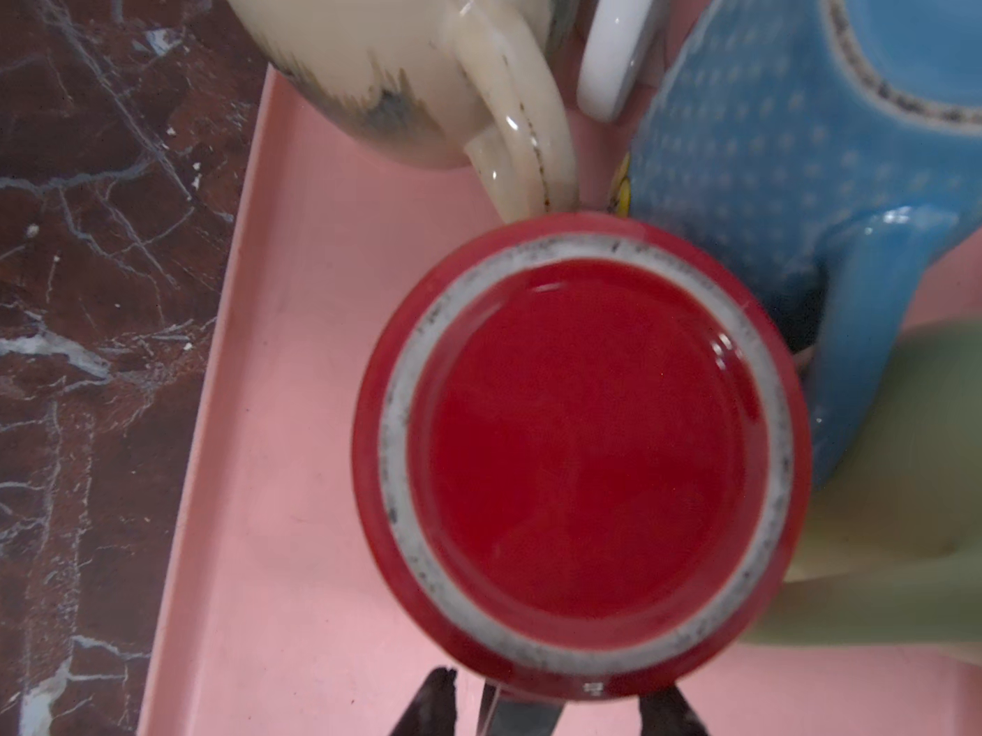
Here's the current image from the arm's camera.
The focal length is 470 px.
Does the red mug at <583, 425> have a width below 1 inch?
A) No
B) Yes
A) No
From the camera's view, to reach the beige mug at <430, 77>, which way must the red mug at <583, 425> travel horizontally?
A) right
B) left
B) left
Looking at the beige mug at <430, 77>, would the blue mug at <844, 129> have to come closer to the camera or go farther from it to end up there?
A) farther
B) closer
A) farther
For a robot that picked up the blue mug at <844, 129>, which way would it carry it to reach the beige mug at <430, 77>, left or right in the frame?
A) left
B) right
A) left
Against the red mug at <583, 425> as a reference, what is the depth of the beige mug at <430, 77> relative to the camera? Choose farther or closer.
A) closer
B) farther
B) farther
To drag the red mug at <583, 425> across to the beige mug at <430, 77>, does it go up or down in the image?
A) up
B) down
A) up
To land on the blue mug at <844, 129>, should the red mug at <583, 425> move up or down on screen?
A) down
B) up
B) up
